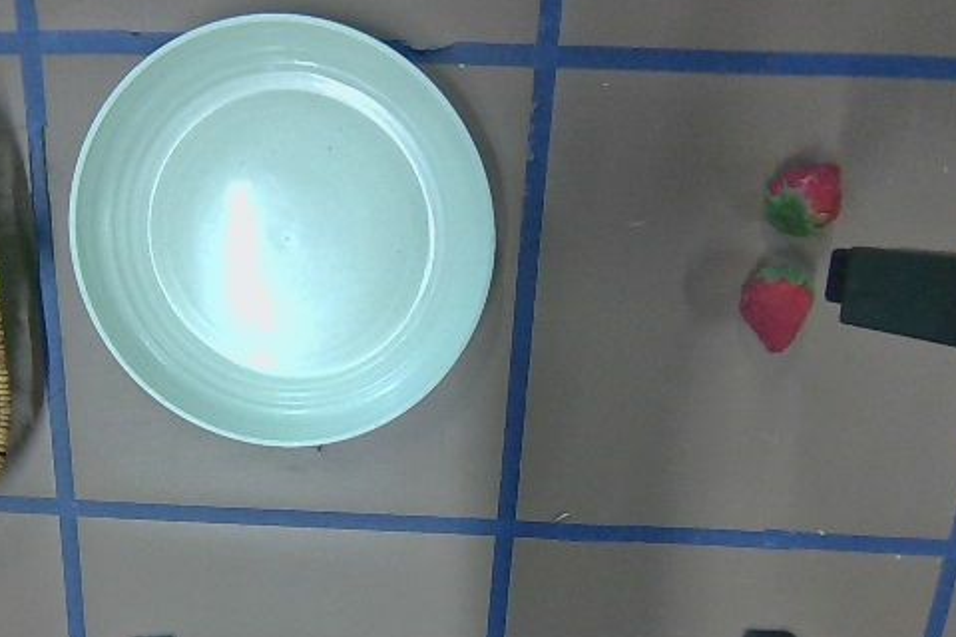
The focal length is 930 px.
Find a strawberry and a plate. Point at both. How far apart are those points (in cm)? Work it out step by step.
Strawberry: pixel (775, 303), depth ≈ 43.3 cm
Plate: pixel (283, 208), depth ≈ 44.2 cm
Offset across the image ≈ 23.5 cm
Depth offset = 44.2 - 43.3 = 0.9 cm
Straight-line distance = sqrt(offset across the image^2 + depth offset^2) = sqrt(23.5^2 + 0.9^2) = 23.5 cm
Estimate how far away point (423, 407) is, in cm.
47.9
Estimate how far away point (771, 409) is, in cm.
47.1
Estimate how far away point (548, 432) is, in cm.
48.1
